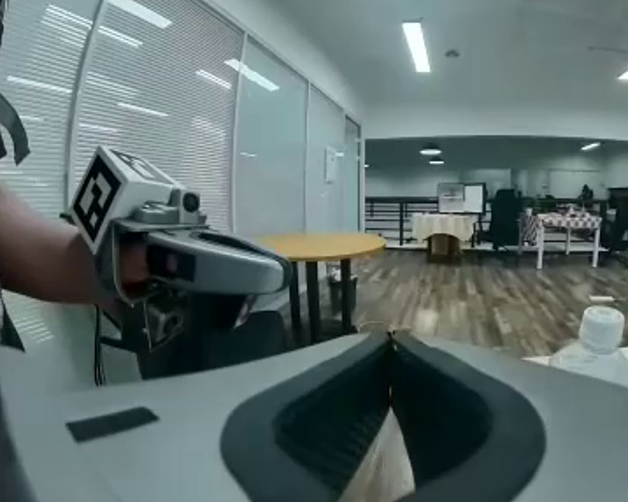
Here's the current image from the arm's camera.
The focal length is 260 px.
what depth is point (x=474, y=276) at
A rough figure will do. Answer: 10 feet
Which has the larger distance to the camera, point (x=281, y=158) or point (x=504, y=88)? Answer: point (x=504, y=88)
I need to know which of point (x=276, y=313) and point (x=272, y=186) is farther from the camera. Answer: point (x=272, y=186)
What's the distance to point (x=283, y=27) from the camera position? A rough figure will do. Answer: 7 feet
